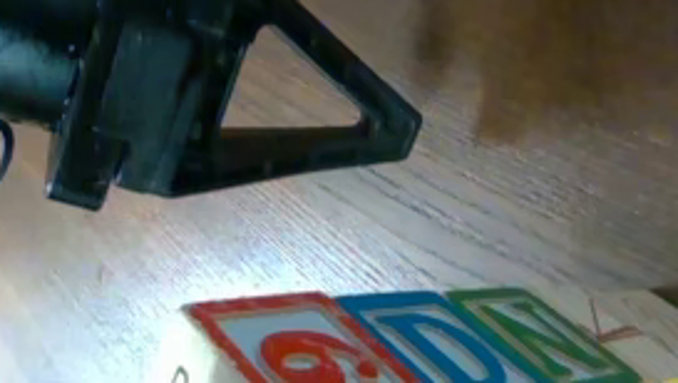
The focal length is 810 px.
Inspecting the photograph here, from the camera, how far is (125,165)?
188 millimetres

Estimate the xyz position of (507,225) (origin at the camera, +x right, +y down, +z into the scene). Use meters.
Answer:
(0.047, 0.010, 0.244)

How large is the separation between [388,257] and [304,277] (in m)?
0.039

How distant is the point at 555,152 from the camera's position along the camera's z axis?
235mm

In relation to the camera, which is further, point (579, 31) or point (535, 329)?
point (579, 31)

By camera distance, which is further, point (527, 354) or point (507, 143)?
point (507, 143)

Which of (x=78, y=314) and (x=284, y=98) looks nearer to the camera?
(x=284, y=98)

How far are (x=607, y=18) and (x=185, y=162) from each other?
11.8cm

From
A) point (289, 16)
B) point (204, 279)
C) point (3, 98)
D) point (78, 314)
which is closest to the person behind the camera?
point (3, 98)

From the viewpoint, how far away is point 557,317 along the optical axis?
171 mm

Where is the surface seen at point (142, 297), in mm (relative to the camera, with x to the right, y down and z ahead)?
(-91, 49, 363)

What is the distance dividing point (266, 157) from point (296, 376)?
120mm

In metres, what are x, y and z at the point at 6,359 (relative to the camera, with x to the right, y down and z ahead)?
(-0.198, 0.101, 0.456)

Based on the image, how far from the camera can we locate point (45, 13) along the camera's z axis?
17.7cm

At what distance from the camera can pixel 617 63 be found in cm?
22.5

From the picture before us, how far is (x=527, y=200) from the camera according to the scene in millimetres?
240

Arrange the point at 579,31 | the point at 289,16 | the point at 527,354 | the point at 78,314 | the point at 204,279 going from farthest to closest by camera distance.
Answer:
the point at 78,314 > the point at 204,279 > the point at 579,31 > the point at 289,16 > the point at 527,354

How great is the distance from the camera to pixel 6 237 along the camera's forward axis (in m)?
0.462

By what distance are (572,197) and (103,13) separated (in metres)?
0.135

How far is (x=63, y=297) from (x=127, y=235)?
0.071 m

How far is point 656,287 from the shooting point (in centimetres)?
21.6

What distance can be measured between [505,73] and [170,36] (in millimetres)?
111

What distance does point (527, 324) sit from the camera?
16.1cm
